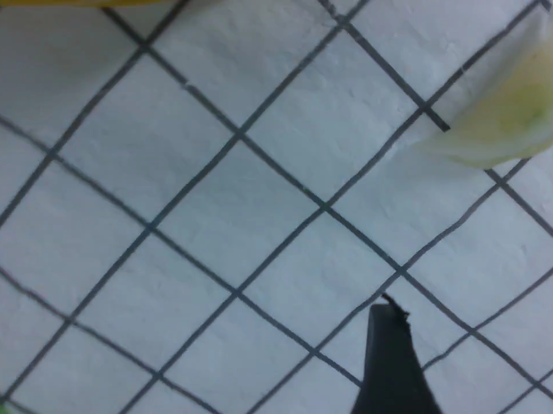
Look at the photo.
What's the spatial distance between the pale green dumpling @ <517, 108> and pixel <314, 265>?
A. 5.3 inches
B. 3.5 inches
B.
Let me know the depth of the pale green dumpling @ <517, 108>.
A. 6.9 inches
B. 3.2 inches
A.
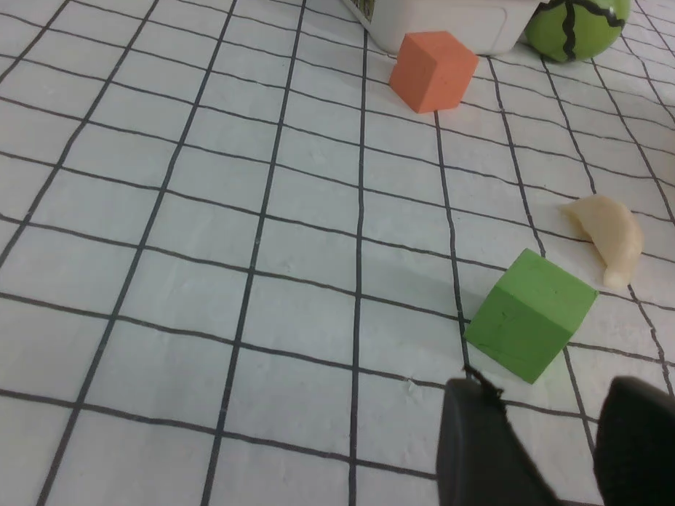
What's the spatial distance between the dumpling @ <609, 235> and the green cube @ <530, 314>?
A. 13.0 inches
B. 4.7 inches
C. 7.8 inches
B.
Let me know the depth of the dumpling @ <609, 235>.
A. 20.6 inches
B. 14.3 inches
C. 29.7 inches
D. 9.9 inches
B.
